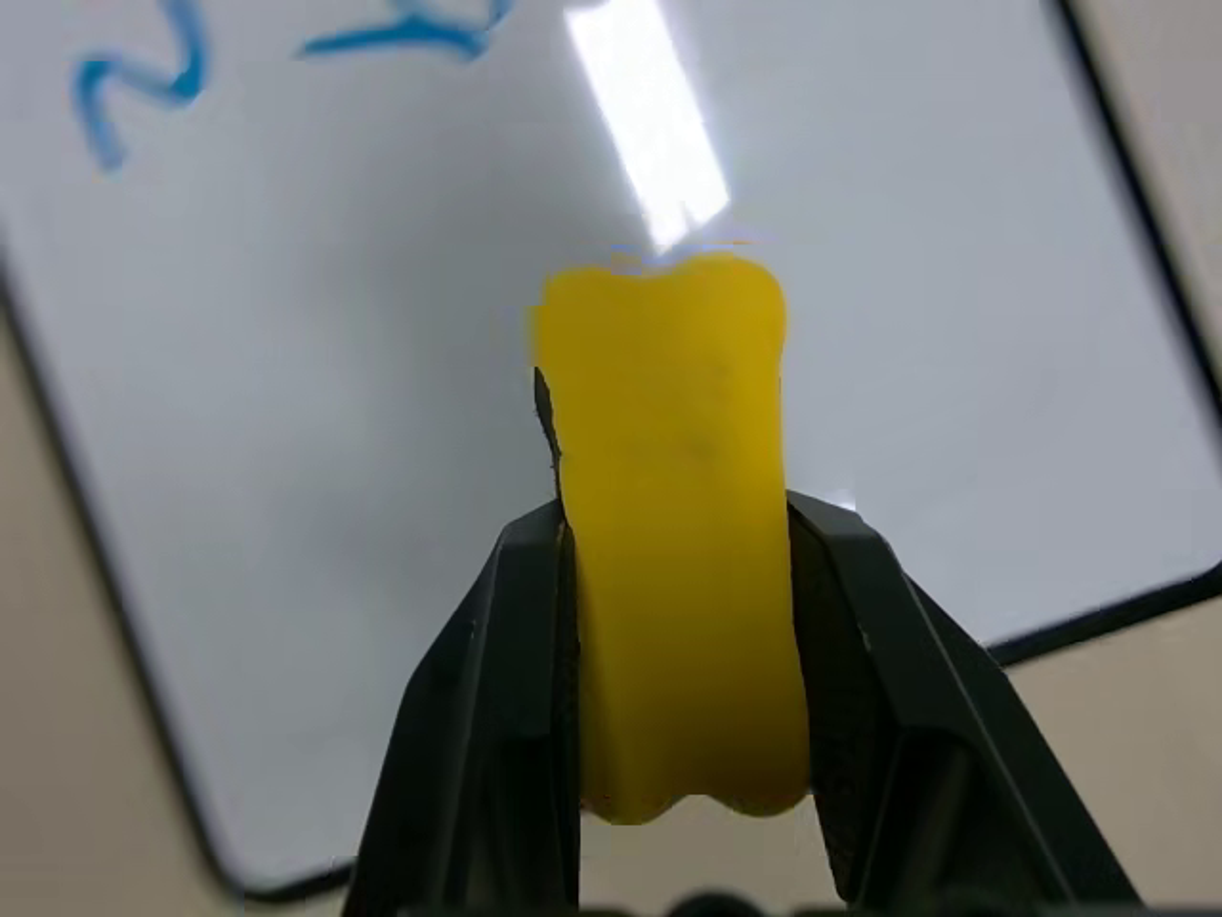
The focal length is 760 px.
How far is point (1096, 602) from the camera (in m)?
0.14
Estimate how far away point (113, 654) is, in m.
0.15
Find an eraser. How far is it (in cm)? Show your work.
Pixel: (667, 610)
Endpoints: (654, 275), (691, 793)
Apparent size = √((691 − 654)² + (793 − 275)²) = 519 px
Actual size ≈ 5.7 cm
Distance from the camera = focal length × actual size ÷ apparent size = 760 × 5.7 ÷ 519 = 8.3 cm
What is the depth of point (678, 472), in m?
0.08
